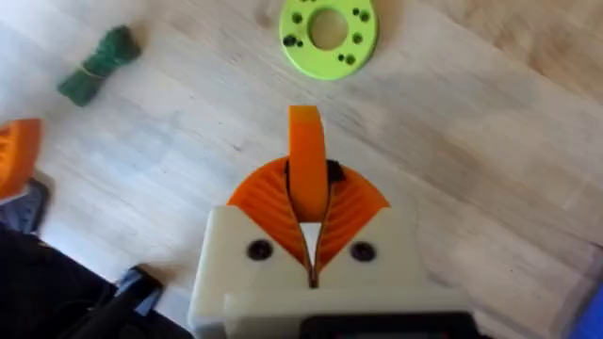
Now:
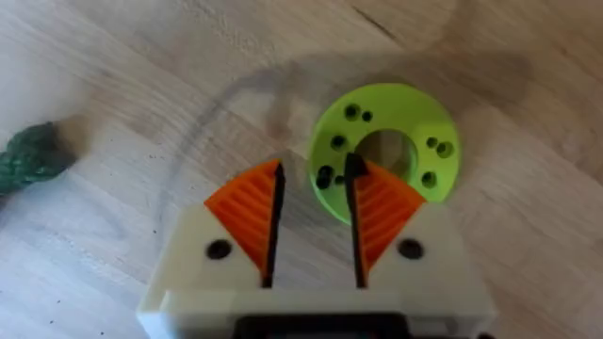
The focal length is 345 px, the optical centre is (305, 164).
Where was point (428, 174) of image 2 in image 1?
[355, 35]
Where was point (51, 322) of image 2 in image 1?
[130, 157]
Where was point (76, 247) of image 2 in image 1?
[143, 106]
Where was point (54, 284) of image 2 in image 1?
[131, 132]
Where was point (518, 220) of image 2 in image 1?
[427, 70]
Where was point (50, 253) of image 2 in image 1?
[128, 112]
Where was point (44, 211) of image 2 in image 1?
[123, 84]
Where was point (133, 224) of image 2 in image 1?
[176, 89]
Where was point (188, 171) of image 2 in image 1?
[208, 51]
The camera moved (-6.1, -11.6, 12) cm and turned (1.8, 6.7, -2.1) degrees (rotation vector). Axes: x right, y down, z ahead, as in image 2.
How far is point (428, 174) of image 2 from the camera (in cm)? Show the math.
Match in image 1: (355, 35)
Lens distortion: small
Without the rotation = (355, 35) rotated by (-1.8, -6.7, 2.1) degrees = (318, 50)
Parallax in y = 50 - 174 = -124 px
Pixels from centre = 50 - 164 = -114 px
Depth = (focal length * move down - pixels from centre * move ahead) / parallax = (345 * (-11.6) - (-114) * 12) / (-124) = (-4002 - (-1368)) / (-124) = -2634 / (-124) = 21.2 cm
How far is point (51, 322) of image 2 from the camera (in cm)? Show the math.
Match in image 1: (130, 157)
Lens distortion: small
Without the rotation = (130, 157) rotated by (-1.8, -6.7, 2.1) degrees = (76, 160)
Parallax in y = 160 - 322 = -162 px
Pixels from centre = 160 - 164 = -4 px
Depth = (focal length * move down - pixels from centre * move ahead) / parallax = (345 * (-11.6) - (-4) * 12) / (-162) = (-4002 - (-48)) / (-162) = -3954 / (-162) = 24.4 cm
